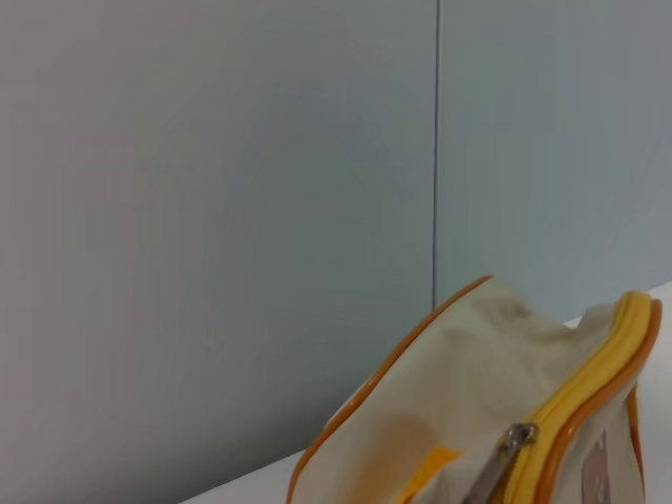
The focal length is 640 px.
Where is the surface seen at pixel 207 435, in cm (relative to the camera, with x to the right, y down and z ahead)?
(-7.3, 10.9, 38.8)

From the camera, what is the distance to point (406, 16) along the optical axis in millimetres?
417

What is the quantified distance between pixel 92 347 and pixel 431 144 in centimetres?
25.9

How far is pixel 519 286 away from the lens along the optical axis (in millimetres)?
541

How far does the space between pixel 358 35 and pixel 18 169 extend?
0.213 metres

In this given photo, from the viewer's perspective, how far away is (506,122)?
0.493 m

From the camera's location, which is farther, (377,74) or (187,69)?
(377,74)

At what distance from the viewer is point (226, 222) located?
1.203 feet

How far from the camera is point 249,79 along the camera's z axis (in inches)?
14.10

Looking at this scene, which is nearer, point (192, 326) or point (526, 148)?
point (192, 326)

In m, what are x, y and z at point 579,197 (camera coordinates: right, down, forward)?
(0.222, -0.051, 0.572)

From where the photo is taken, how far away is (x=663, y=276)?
0.698 m

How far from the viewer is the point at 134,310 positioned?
0.345 meters

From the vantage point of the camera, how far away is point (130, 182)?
329 millimetres

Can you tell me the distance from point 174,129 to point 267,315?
12.6cm

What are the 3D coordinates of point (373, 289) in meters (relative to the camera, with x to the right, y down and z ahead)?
(0.031, 0.024, 0.443)

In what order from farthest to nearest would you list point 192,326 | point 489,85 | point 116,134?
point 489,85 > point 192,326 > point 116,134

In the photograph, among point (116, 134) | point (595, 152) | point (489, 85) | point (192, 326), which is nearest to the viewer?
point (116, 134)

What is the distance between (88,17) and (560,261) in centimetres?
43.2

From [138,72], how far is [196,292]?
4.80 inches

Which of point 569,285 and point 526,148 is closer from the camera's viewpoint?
point 526,148

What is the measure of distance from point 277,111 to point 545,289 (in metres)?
0.313

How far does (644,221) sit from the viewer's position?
649 mm
